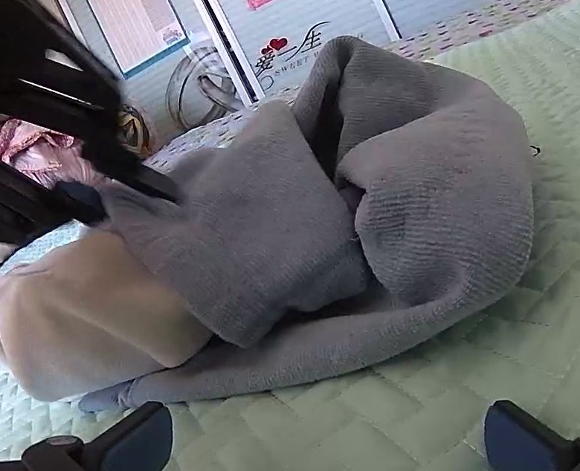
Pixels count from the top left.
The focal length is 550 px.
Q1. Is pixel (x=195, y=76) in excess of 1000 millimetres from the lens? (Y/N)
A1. Y.

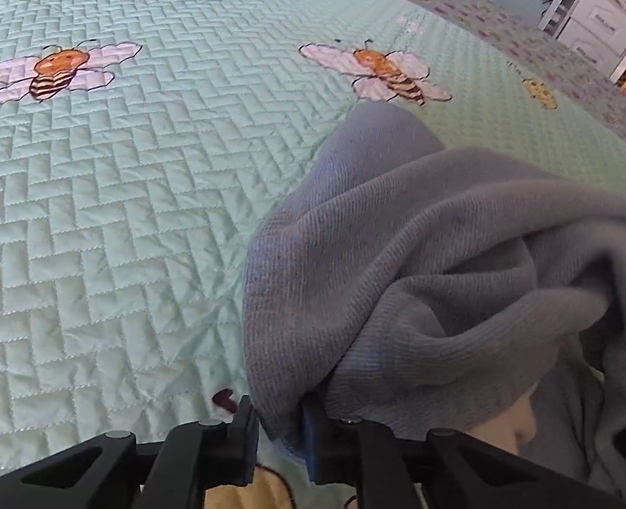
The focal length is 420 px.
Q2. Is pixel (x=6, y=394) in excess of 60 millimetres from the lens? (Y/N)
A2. Y.

